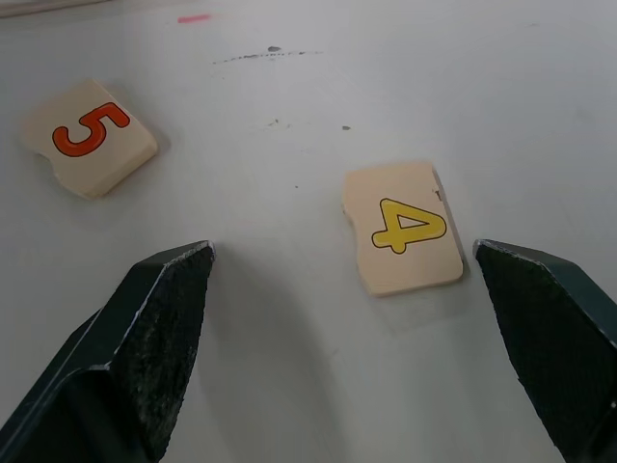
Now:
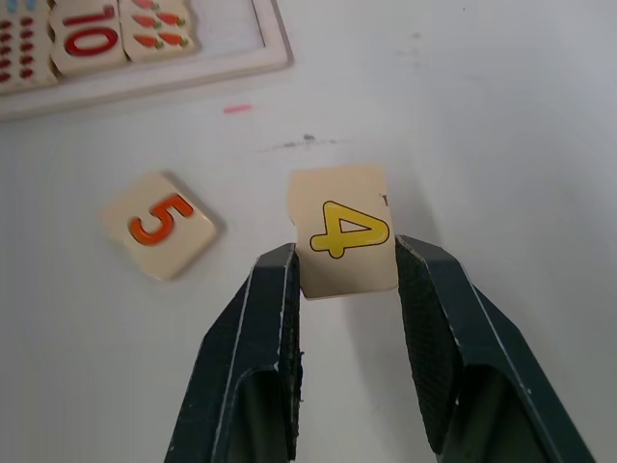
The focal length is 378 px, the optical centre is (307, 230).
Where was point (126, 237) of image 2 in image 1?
[48, 148]
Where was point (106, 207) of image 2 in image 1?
[31, 118]
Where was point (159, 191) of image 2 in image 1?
[95, 100]
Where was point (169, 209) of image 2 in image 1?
[102, 119]
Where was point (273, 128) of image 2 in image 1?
[234, 39]
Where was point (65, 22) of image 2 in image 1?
out of view
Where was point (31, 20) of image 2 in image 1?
out of view
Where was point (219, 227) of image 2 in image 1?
[161, 141]
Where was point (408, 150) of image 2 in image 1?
[390, 63]
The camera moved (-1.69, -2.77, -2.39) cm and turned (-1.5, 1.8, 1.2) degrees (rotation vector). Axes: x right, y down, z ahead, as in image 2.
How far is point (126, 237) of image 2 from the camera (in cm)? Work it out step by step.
Same point in image 1: (48, 148)
Lens distortion: small
Without the rotation = (48, 148) rotated by (1.5, -1.8, -1.2) degrees = (27, 141)
Parallax in x = 27 − 126 = -99 px
Pixels from centre = 27 − 307 = -280 px
Depth = (focal length × move right − pixels from centre × move ahead) / parallax = (378 × (-1.69) − (-280) × (-2.39)) / (-99) = (-638.82 − 669.2) / (-99) = -1308.02 / (-99) = 13.2 cm
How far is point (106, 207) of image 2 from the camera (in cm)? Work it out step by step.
Same point in image 1: (31, 118)
Lens distortion: small
Without the rotation = (31, 118) rotated by (1.5, -1.8, -1.2) degrees = (8, 110)
Parallax in x = 8 − 106 = -98 px
Pixels from centre = 8 − 307 = -299 px
Depth = (focal length × move right − pixels from centre × move ahead) / parallax = (378 × (-1.69) − (-299) × (-2.39)) / (-98) = (-638.82 − 714.61) / (-98) = -1353.43 / (-98) = 13.8 cm
